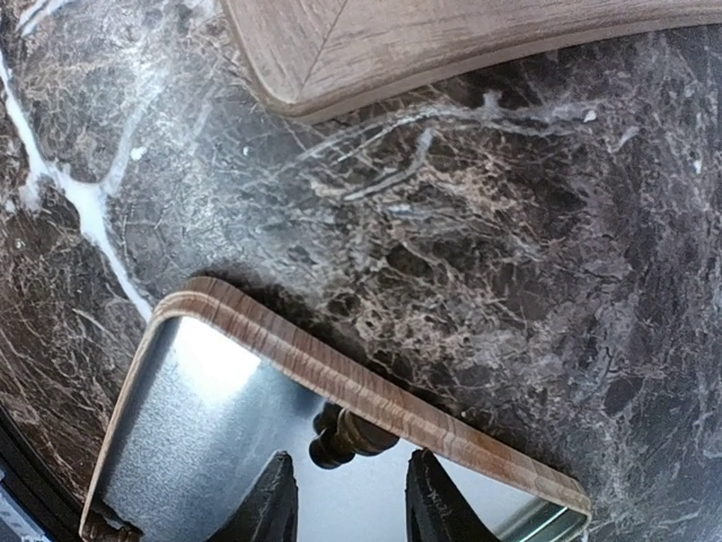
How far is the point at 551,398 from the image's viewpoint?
0.348ft

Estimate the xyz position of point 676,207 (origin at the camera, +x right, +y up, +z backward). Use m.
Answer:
(0.097, 0.019, -0.086)

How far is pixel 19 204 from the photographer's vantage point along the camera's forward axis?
9.2 cm

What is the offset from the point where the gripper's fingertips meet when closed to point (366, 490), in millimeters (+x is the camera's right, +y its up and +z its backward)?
(5, -24, -26)

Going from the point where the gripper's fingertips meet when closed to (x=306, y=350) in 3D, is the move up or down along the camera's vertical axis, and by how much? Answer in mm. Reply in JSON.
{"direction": "up", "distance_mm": 33}

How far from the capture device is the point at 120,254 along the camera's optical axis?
9.6 centimetres

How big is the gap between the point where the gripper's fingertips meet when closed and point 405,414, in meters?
0.02

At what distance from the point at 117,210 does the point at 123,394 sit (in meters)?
0.05

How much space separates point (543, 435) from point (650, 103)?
0.11 metres

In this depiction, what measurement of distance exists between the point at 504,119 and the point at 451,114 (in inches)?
0.52

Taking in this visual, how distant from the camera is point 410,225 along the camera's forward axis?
0.09m

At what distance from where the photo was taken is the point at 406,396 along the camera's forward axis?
100mm

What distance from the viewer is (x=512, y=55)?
0.229 ft

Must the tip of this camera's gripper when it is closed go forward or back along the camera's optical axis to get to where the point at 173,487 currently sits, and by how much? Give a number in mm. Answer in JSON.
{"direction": "forward", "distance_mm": 30}

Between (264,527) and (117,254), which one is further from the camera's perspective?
(117,254)

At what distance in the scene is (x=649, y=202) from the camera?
86 mm

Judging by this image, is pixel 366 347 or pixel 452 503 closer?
pixel 452 503

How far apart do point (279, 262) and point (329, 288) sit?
14mm

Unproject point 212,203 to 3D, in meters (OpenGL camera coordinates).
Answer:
(-0.034, 0.017, -0.091)

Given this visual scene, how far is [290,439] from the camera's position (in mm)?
112

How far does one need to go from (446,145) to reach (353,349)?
57 millimetres

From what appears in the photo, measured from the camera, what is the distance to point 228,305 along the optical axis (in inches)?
3.43

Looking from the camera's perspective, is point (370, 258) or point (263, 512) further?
point (370, 258)

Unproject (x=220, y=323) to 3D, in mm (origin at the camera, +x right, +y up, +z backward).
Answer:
(-29, -11, -83)
